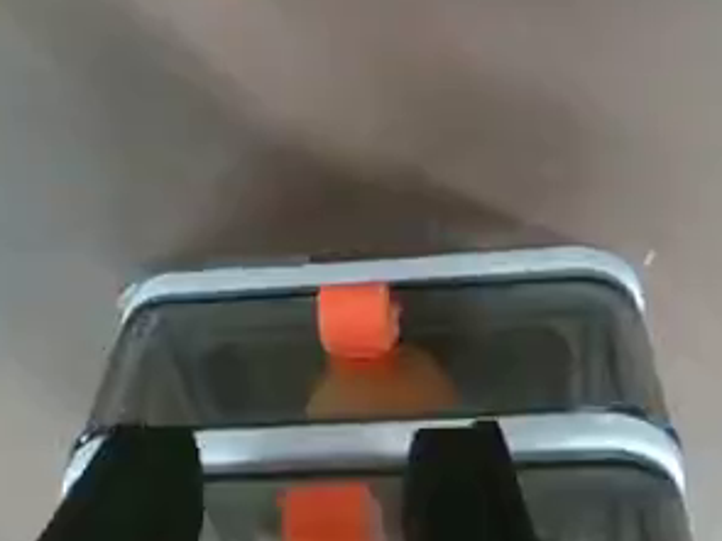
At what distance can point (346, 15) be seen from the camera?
18.8cm

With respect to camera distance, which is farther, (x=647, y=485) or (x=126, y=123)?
(x=126, y=123)

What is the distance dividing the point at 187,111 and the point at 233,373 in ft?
0.194

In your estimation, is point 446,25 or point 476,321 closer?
point 446,25

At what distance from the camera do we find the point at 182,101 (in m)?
0.205

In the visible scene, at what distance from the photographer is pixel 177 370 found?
21.9 centimetres

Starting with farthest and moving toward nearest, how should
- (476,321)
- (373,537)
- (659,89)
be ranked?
(476,321) > (659,89) > (373,537)

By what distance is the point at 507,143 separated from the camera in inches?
8.17

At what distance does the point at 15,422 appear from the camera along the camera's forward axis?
0.290 metres

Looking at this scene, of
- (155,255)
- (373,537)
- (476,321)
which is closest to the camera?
(373,537)

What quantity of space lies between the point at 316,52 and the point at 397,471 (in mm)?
86

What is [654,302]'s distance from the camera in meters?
0.238

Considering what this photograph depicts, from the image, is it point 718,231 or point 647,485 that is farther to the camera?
point 718,231

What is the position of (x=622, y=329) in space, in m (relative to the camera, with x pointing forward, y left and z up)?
(0.214, -0.059, -0.013)

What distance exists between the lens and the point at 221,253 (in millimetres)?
237

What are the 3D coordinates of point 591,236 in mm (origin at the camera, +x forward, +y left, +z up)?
(225, -55, 8)

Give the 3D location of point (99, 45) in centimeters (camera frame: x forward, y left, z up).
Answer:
(19.7, 5.5, 4.8)

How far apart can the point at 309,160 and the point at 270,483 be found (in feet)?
0.231

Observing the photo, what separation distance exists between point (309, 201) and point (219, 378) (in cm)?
4.5

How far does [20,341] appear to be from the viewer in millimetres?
265

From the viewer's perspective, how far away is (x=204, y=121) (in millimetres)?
209

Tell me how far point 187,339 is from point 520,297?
0.257ft

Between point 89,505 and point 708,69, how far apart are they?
145 millimetres
